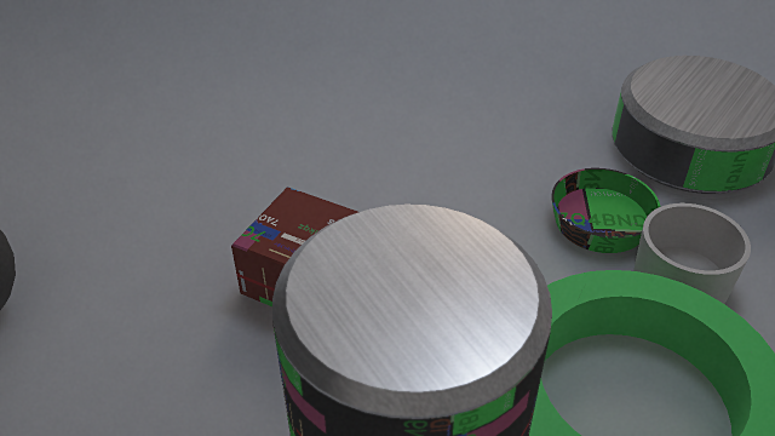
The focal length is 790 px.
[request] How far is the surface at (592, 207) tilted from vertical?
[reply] ~90°
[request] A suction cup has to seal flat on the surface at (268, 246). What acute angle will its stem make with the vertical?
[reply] ~0°
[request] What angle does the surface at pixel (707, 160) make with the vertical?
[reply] ~0°
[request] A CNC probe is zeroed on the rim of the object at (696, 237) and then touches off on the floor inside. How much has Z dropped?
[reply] ~25 millimetres
